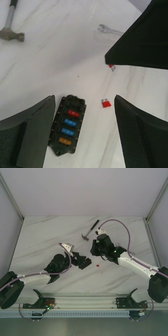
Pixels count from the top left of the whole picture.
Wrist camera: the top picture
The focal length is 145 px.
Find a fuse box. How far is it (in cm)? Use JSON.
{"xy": [66, 122], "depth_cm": 23.4}
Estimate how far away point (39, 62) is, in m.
0.318
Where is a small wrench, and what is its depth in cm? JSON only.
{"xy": [108, 29], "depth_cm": 46.1}
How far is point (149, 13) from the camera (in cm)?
13.5
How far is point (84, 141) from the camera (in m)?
0.263
